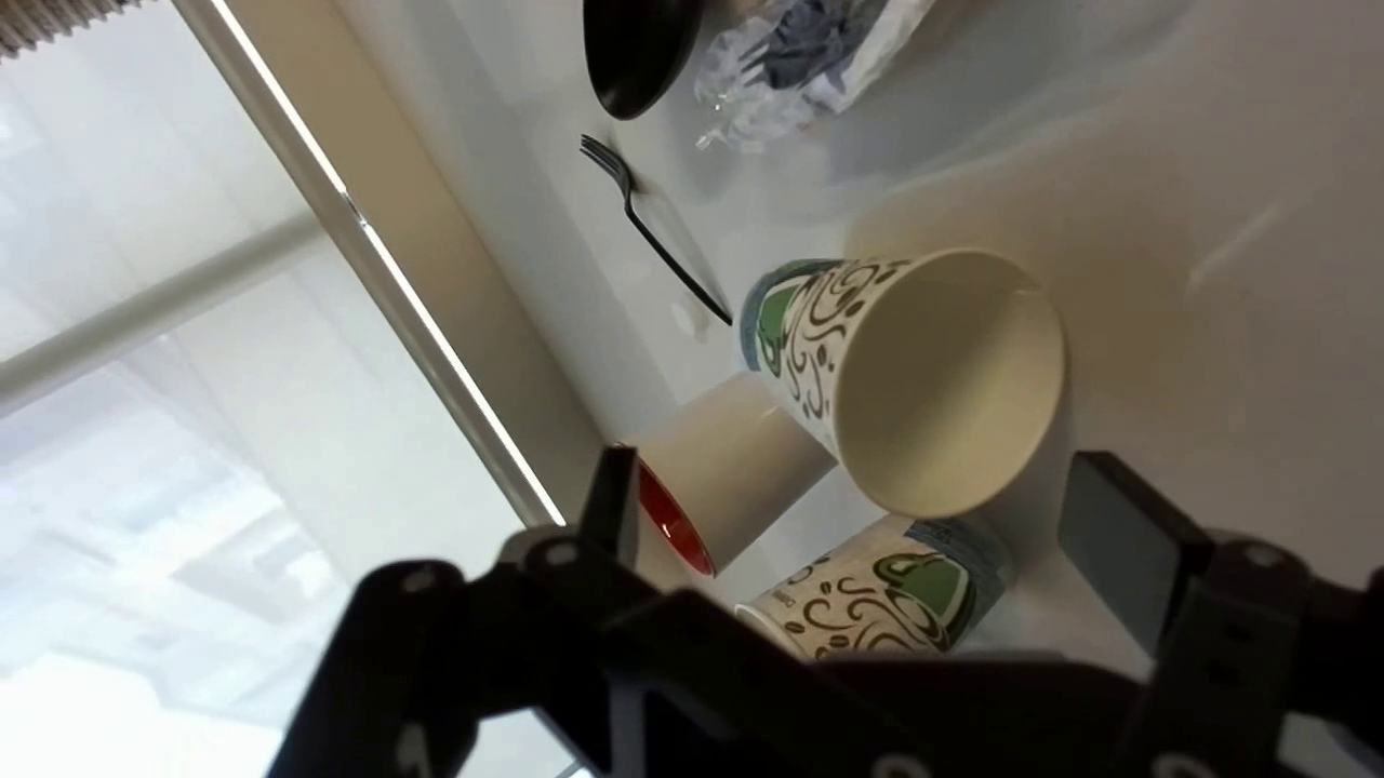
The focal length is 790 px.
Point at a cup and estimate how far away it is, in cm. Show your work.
Position in the image: (905, 349)
Edge pixels: (832, 260), (1023, 468)
Size in pixels = √((1023 − 832)² + (468 − 260)²) = 282 px
True size ≈ 9.8 cm
Depth = focal length × true size ÷ size in pixels = 790 × 9.8 ÷ 282 = 27.5 cm
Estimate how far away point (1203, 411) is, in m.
0.231
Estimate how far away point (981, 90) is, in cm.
23.4
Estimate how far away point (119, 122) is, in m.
0.920
